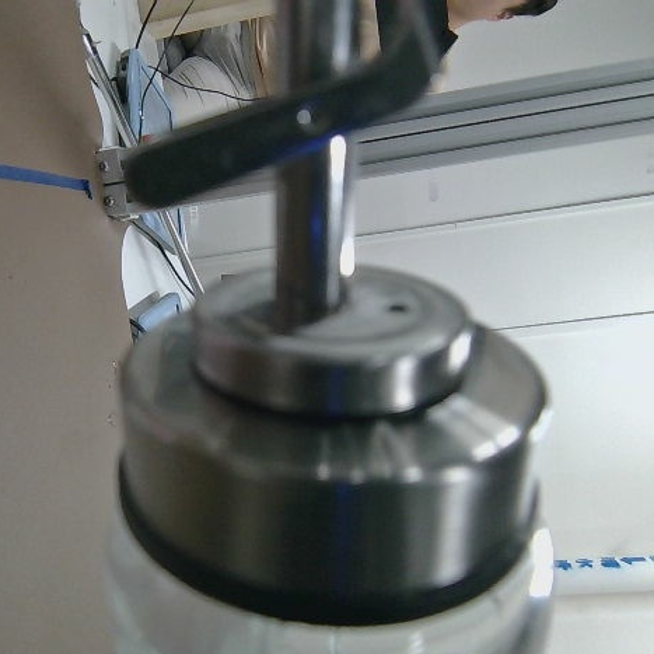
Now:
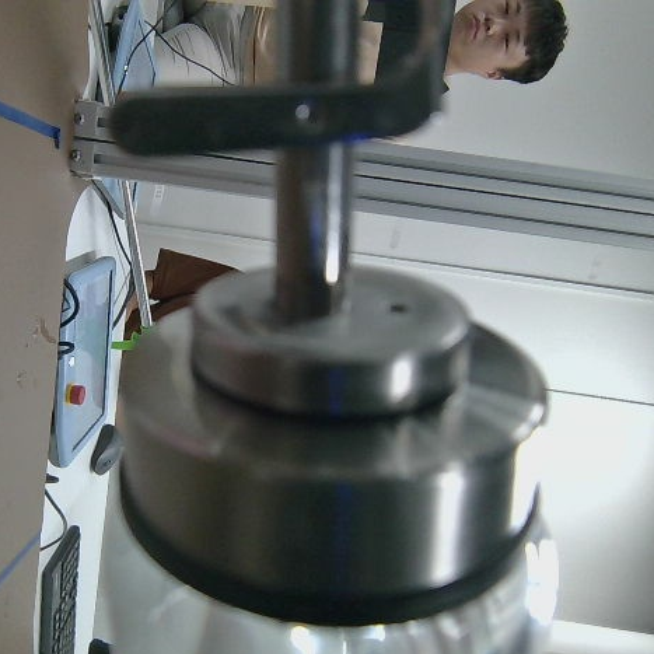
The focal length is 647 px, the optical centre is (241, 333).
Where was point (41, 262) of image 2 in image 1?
[103, 308]
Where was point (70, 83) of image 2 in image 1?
[88, 137]
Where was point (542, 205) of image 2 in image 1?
[577, 112]
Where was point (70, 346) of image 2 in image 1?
hidden
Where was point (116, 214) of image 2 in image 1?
[168, 252]
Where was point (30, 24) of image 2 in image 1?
[36, 92]
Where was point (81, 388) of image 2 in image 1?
hidden
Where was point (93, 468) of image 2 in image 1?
hidden
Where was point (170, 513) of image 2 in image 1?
moved
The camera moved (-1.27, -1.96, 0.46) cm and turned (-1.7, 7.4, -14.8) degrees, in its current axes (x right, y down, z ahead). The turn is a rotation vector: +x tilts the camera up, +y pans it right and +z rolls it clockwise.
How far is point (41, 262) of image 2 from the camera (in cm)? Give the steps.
Same point in image 1: (103, 308)
Lens distortion: small
Corrected for the turn = (103, 308) rotated by (1.7, -7.4, 14.8) degrees = (27, 241)
Disparity in y = 241 - 262 = -21 px
Pixels from centre = 241 - 333 = -92 px
Depth = (focal length × move down - pixels from centre × move ahead) / disparity = (647 × (-1.96) - (-92) × 0.46) / (-21) = (-1268.12 - (-42.32)) / (-21) = -1225.8 / (-21) = 58.4 cm
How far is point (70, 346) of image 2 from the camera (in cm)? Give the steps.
Same point in image 1: hidden, so can't triangulate
Estimated depth ≈ 91.9 cm
